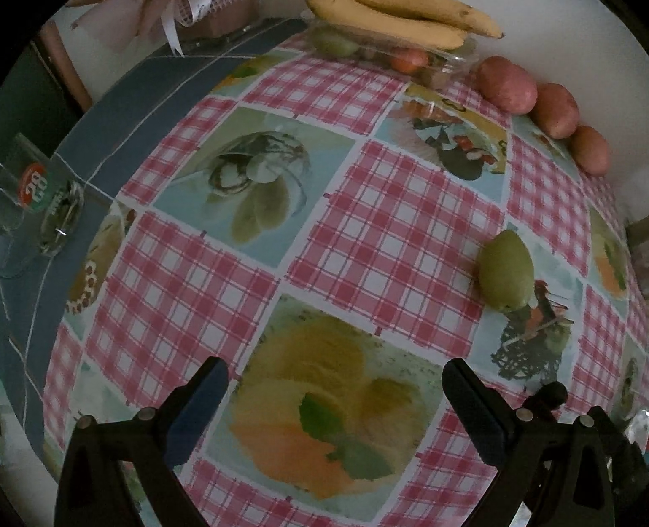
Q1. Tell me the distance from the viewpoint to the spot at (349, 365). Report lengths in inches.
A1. 5.3 in.

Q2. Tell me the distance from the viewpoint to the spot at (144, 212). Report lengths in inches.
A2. 6.3 in.

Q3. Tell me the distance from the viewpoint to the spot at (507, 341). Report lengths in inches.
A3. 5.5 in.

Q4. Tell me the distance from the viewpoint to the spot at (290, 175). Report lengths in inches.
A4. 6.7 in.

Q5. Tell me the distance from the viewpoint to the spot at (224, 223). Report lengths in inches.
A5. 6.2 in.

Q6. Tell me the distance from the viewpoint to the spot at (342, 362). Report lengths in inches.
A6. 5.3 in.

